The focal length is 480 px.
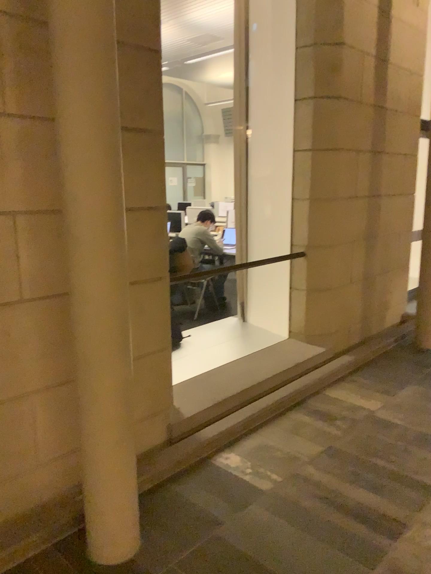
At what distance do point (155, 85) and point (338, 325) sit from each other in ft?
8.92

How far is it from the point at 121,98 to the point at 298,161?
6.57ft

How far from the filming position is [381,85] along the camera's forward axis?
4285 mm

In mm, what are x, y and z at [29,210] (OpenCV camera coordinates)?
(-797, -301, 2049)

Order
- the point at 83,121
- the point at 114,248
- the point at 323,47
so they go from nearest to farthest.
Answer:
1. the point at 83,121
2. the point at 114,248
3. the point at 323,47

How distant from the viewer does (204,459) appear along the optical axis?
2.61m

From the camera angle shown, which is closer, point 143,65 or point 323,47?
point 143,65

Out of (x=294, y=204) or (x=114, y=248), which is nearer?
(x=114, y=248)

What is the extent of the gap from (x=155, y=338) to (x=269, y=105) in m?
2.52

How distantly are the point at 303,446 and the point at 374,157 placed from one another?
2.83 metres

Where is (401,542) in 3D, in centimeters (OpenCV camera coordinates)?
(78, 110, 200)

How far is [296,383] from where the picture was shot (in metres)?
3.45

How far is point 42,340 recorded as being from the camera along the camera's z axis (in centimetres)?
219

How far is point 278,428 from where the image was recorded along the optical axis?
295 centimetres

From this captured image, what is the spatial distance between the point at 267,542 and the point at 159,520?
0.49 meters

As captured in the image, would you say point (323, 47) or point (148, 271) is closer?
point (148, 271)

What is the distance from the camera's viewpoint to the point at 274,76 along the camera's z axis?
4055 millimetres

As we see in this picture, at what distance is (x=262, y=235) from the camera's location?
4.43 m

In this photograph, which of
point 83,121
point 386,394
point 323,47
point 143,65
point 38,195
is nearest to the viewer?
point 83,121

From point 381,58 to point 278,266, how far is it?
2.06 metres

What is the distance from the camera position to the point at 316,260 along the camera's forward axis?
401cm

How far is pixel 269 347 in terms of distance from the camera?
4035 mm

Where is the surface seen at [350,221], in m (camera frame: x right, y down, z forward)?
(1.19, -0.52, 4.20)
